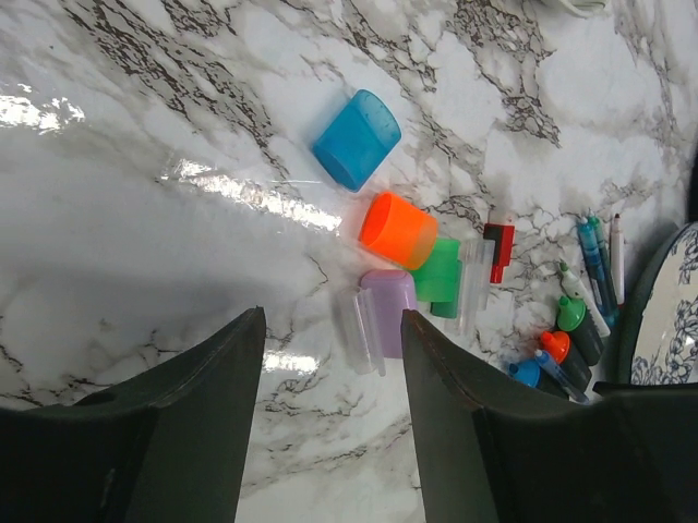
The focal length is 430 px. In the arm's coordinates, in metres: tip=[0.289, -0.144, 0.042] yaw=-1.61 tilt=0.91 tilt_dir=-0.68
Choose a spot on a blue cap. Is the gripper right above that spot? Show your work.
Blue cap: at (525, 371)
Spot straight below the gripper: (290, 302)
Error right in the picture ≈ 0.164 m
Error up in the picture ≈ -0.072 m
Picture right, in the arm's axes = (cos(yaw), sin(yaw)) = (cos(-1.61), sin(-1.61)) = (-0.039, -0.999)
Picture up, in the arm's axes = (-sin(yaw), cos(yaw)) = (0.999, -0.039)
Move = error right × picture right + error up × picture up = 0.164 × (-0.039, -0.999) + (-0.072) × (0.999, -0.039) = (-0.078, -0.161) m
Target = tip + move = (0.289, -0.144) + (-0.078, -0.161) = (0.211, -0.305) m
Distance to move = √((-0.078)² + (-0.161)²) = 0.179 m
Lined up (within 0.02 m)? 0.179 ≥ 0.02, so no
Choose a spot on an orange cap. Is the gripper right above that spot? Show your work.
Orange cap: at (398, 231)
Spot straight below the gripper: (290, 302)
Error right in the picture ≈ 0.045 m
Error up in the picture ≈ 0.027 m
Picture right, in the arm's axes = (cos(yaw), sin(yaw)) = (cos(-1.61), sin(-1.61)) = (-0.039, -0.999)
Picture up, in the arm's axes = (-sin(yaw), cos(yaw)) = (0.999, -0.039)
Move = error right × picture right + error up × picture up = 0.045 × (-0.039, -0.999) + 0.027 × (0.999, -0.039) = (0.025, -0.046) m
Target = tip + move = (0.289, -0.144) + (0.025, -0.046) = (0.314, -0.190) m
Distance to move = √(0.025² + (-0.046)²) = 0.052 m
Lined up (within 0.02 m)? 0.052 ≥ 0.02, so no
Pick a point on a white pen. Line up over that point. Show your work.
White pen: at (616, 233)
Spot straight below the gripper: (290, 302)
Error right in the picture ≈ 0.296 m
Error up in the picture ≈ 0.009 m
Picture right, in the arm's axes = (cos(yaw), sin(yaw)) = (cos(-1.61), sin(-1.61)) = (-0.039, -0.999)
Picture up, in the arm's axes = (-sin(yaw), cos(yaw)) = (0.999, -0.039)
Move = error right × picture right + error up × picture up = 0.296 × (-0.039, -0.999) + 0.009 × (0.999, -0.039) = (-0.003, -0.296) m
Target = tip + move = (0.289, -0.144) + (-0.003, -0.296) = (0.286, -0.440) m
Distance to move = √((-0.003)² + (-0.296)²) = 0.296 m
Lined up already (within 0.02 m)? 0.296 ≥ 0.02, so no
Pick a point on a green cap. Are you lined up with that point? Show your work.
Green cap: at (573, 309)
Spot straight below the gripper: (290, 302)
Error right in the picture ≈ 0.219 m
Error up in the picture ≈ -0.040 m
Picture right, in the arm's axes = (cos(yaw), sin(yaw)) = (cos(-1.61), sin(-1.61)) = (-0.039, -0.999)
Picture up, in the arm's axes = (-sin(yaw), cos(yaw)) = (0.999, -0.039)
Move = error right × picture right + error up × picture up = 0.219 × (-0.039, -0.999) + (-0.040) × (0.999, -0.039) = (-0.049, -0.217) m
Target = tip + move = (0.289, -0.144) + (-0.049, -0.217) = (0.240, -0.361) m
Distance to move = √((-0.049)² + (-0.217)²) = 0.222 m
Lined up (within 0.02 m)? 0.222 ≥ 0.02, so no
